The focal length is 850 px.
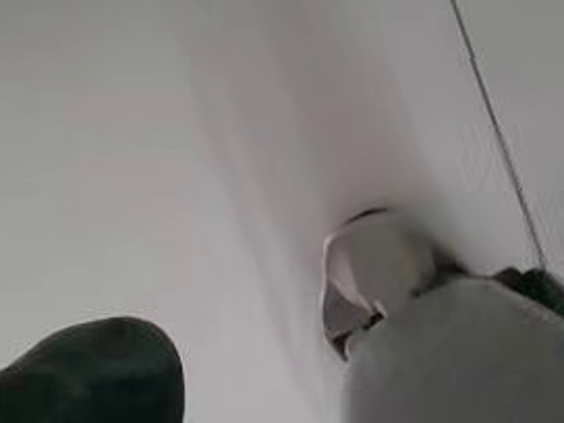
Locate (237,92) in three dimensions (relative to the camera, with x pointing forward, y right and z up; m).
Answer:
(0.615, -0.032, 0.086)

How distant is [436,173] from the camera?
609 millimetres

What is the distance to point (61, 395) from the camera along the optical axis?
0.251 feet

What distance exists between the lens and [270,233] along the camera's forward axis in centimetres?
62.4

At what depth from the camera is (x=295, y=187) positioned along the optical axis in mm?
619

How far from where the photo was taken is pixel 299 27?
605mm

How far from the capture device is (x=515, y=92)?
0.597 metres

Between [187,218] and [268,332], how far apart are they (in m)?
0.104

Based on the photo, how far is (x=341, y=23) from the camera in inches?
23.70

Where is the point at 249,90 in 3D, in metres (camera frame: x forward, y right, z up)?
(0.614, -0.023, 0.088)

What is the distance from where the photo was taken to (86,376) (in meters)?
0.082

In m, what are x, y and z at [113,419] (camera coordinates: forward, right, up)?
(0.084, -0.017, -0.021)

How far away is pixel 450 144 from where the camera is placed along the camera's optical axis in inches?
23.84

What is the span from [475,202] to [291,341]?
17.1cm
